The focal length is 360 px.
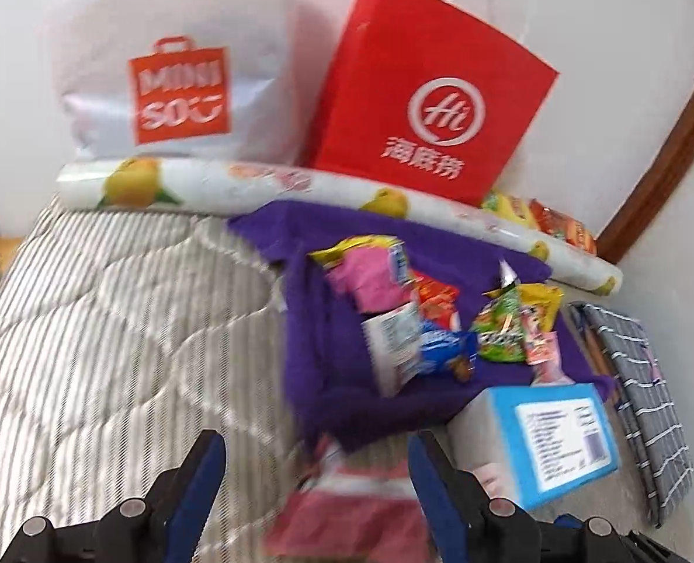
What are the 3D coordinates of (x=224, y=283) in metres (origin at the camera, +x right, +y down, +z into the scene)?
(-0.100, 0.000, 0.282)

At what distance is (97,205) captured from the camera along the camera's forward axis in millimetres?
277

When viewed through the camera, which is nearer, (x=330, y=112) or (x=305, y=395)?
(x=305, y=395)

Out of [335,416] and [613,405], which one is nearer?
[335,416]

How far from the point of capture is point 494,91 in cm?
33.2

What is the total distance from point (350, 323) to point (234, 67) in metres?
0.242

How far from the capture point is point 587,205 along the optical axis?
62.7 cm

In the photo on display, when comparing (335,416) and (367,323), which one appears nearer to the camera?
(335,416)

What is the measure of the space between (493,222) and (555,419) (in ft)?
0.868

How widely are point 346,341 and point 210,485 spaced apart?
0.637ft

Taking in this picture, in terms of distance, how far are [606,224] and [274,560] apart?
885mm

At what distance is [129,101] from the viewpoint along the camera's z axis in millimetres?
254

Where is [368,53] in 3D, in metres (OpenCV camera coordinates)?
(0.025, -0.221, 0.295)

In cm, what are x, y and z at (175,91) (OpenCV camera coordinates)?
(-14.4, -17.8, 26.2)

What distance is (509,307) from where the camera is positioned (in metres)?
0.307

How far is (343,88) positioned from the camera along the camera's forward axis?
0.326 meters

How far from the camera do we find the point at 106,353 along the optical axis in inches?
7.96

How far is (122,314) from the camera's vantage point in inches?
9.01

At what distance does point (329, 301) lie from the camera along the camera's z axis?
0.949 feet

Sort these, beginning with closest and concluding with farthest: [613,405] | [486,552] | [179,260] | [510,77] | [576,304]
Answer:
1. [486,552]
2. [179,260]
3. [510,77]
4. [613,405]
5. [576,304]

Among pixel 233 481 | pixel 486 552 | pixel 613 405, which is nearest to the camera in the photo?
pixel 486 552

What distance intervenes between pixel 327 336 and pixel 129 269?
17.3 cm

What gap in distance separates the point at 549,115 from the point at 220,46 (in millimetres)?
494
